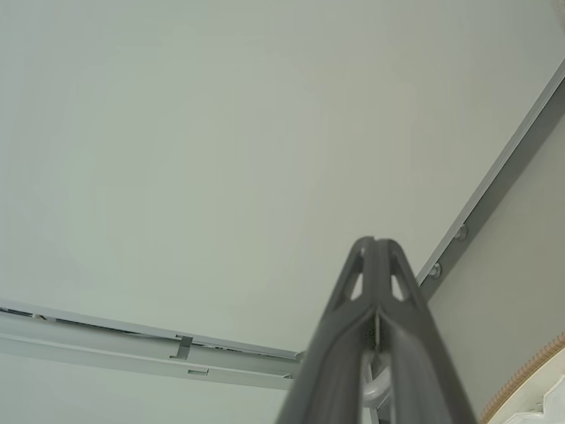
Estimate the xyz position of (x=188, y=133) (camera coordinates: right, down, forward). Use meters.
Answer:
(-0.140, -0.120, 0.646)

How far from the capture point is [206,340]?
909mm

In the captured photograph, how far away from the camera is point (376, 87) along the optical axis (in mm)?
591

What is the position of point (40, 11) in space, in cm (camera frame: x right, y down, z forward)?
(-30.2, -25.3, 55.5)

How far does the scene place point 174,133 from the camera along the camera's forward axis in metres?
0.646

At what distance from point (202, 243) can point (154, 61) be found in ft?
1.049

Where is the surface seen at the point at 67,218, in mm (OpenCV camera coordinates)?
(-351, 11, 729)

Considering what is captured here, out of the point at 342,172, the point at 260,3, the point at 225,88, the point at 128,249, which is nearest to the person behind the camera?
the point at 260,3

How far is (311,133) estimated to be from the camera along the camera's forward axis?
637mm

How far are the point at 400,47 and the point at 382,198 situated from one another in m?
0.259

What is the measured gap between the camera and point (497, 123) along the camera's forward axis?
23.89 inches

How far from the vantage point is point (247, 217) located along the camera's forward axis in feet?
2.392

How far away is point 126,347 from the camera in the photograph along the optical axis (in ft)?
2.736

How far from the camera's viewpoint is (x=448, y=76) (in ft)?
1.877

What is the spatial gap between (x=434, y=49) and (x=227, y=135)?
13.46 inches

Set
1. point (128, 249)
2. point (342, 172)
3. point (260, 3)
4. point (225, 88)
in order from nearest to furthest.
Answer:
point (260, 3) → point (225, 88) → point (342, 172) → point (128, 249)

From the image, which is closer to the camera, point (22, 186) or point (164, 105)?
point (164, 105)

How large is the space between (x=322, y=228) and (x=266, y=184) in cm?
13.6

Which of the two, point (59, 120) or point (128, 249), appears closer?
point (59, 120)

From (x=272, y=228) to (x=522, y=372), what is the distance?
47.3cm

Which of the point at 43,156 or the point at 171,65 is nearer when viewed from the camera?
the point at 171,65

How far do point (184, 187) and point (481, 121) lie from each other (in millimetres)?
505

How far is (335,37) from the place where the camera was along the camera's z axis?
556mm
